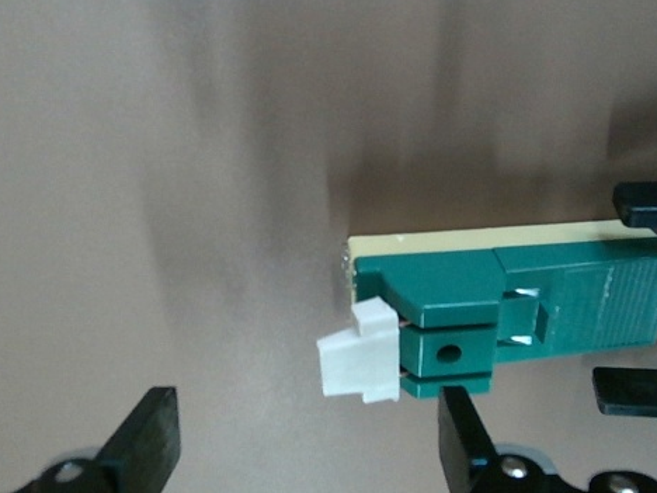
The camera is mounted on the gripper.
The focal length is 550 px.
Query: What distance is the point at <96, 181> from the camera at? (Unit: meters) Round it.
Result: That's 0.20 meters.
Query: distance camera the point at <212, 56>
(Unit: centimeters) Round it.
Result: Roughly 18 centimeters from the viewpoint.
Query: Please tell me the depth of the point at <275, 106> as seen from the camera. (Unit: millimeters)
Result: Close to 185 millimeters.
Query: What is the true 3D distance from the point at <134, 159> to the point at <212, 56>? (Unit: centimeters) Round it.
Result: About 5 centimeters.
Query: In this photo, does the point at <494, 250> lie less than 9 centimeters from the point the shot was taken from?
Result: no
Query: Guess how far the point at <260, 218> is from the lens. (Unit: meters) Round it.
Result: Looks like 0.21 meters.
